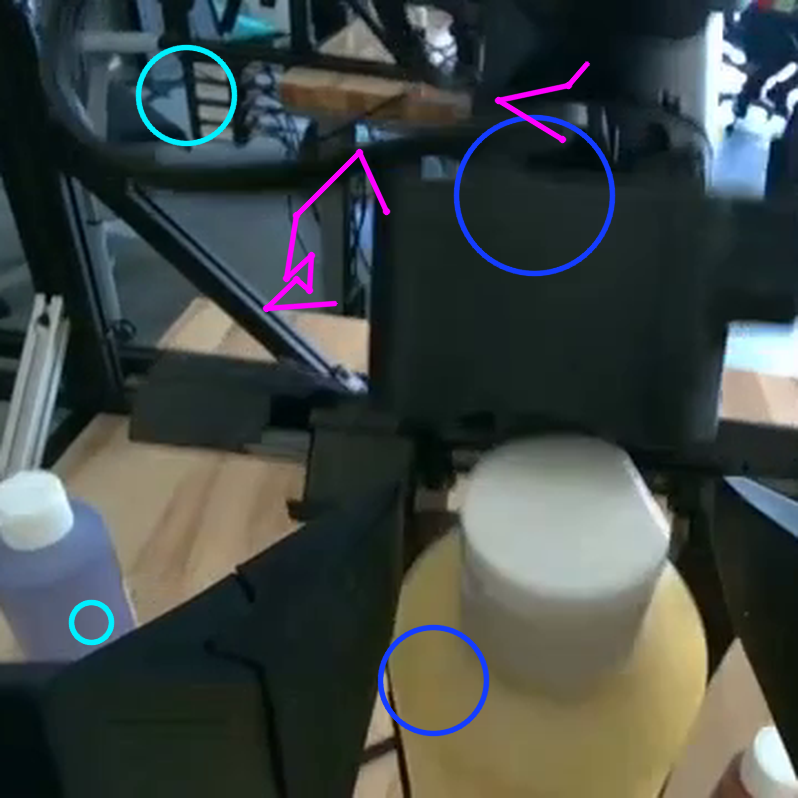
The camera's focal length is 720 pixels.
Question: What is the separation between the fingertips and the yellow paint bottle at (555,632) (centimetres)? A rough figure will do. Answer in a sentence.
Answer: I'd put it at 2 cm.

